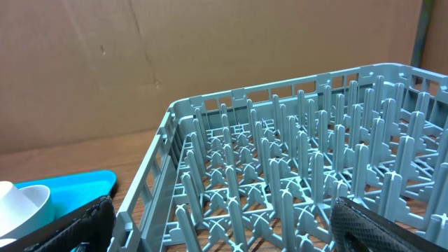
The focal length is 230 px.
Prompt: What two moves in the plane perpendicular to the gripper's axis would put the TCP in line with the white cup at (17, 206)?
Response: 12 inches to the left, 7 inches down

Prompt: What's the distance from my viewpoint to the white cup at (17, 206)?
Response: 13 inches

